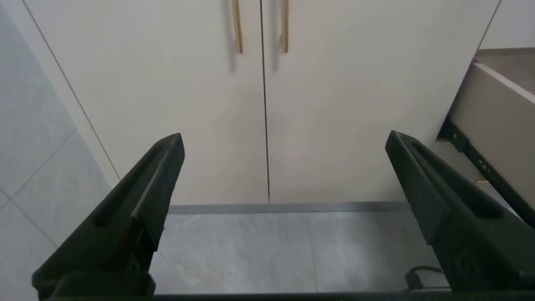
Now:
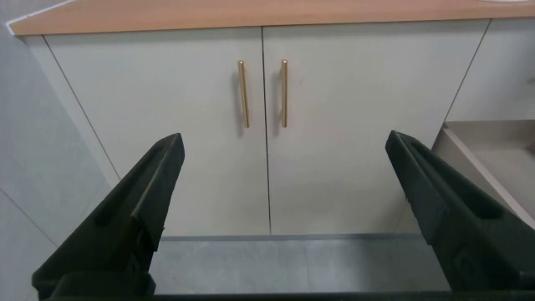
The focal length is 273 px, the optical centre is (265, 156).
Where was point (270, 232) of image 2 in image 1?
[269, 200]
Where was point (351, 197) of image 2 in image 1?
[362, 154]
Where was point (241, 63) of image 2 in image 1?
out of view
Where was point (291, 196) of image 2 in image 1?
[292, 153]
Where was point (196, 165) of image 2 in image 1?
[181, 110]
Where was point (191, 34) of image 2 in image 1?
out of view
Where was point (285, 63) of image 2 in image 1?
out of view
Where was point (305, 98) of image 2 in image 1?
[310, 15]
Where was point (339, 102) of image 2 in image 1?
[351, 21]
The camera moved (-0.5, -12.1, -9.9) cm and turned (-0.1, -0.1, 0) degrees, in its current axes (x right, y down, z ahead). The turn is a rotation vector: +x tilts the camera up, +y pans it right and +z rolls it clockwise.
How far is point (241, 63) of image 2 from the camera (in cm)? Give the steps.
In image 1: out of view, so can't triangulate
Depth ≈ 47.3 cm
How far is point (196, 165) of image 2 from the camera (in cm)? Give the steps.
In image 1: (181, 110)
Lens distortion: small
With the camera's turn undone = (181, 110) rotated by (0.1, 0.1, 0) degrees = (181, 110)
Parallax in y = 110 - 165 = -55 px
Pixels from centre = 110 - 156 = -46 px
Depth = (focal length * move down - pixels from centre * move ahead) / parallax = (273 * (-12.1) - (-46) * (-9.9)) / (-55) = (-3303.3 - 455.4) / (-55) = -3758.7 / (-55) = 68.3 cm
